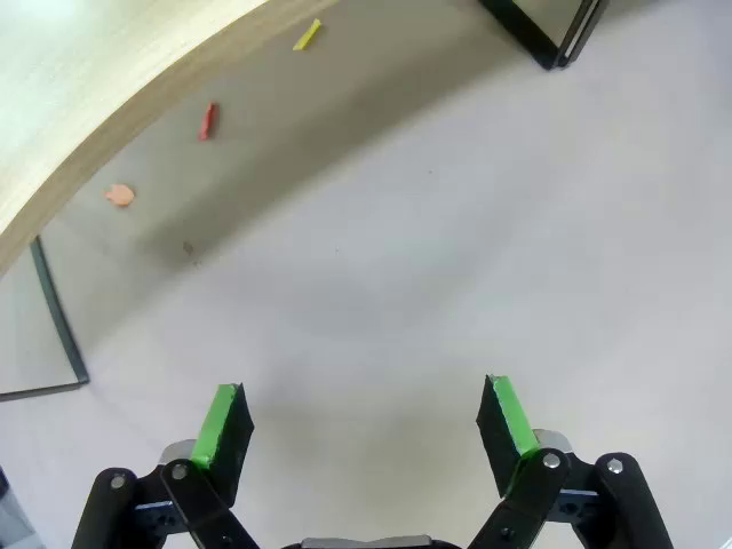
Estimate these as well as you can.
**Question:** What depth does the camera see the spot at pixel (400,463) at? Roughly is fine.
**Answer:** About 229 mm

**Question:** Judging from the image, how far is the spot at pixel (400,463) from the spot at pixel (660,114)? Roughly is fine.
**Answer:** About 296 mm

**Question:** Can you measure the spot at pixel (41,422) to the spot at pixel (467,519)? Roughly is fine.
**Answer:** About 338 mm

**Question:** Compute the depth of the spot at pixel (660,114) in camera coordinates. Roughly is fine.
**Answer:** About 228 mm

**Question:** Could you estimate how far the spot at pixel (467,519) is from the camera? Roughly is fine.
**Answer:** About 222 mm

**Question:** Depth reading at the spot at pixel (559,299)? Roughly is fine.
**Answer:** About 228 mm

